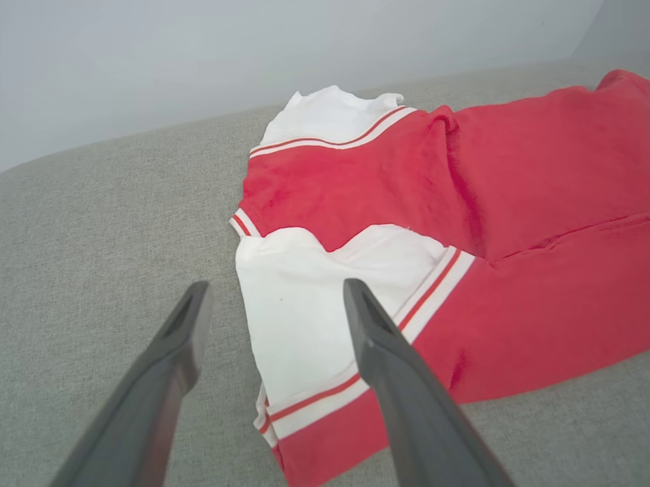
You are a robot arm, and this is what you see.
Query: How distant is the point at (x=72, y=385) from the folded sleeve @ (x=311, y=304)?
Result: 169 millimetres
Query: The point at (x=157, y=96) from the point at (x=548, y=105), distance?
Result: 502 millimetres
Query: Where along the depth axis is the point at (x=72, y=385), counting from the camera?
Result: 204 millimetres
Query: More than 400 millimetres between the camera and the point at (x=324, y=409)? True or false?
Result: False
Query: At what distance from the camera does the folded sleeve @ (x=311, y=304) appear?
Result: 213 millimetres
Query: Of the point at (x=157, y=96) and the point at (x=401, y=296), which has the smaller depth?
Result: The point at (x=401, y=296)
